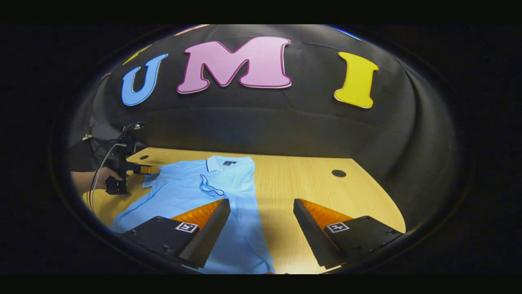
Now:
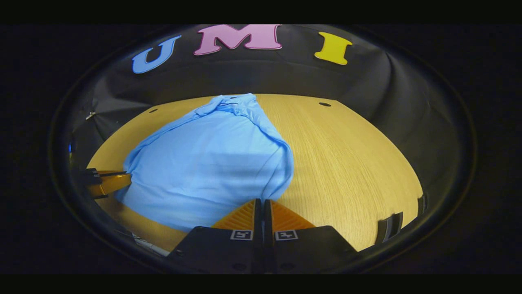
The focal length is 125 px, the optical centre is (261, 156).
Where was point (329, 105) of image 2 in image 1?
[344, 174]
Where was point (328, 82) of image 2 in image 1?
[347, 137]
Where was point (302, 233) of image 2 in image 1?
on the gripper
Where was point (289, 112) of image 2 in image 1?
[291, 204]
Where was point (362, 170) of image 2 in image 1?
out of view
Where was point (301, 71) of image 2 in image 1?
[316, 126]
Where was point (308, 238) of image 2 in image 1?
on the gripper
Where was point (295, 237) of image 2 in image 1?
on the gripper
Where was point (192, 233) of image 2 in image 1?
on the gripper
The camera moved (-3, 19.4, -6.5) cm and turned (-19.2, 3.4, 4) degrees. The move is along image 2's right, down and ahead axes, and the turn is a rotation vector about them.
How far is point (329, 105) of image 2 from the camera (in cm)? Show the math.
Match in image 1: (344, 174)
Lens distortion: too large to triangulate
Depth: about 48.5 cm
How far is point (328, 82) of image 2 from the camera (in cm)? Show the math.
Match in image 1: (347, 137)
Lens distortion: too large to triangulate
Depth: about 44.8 cm
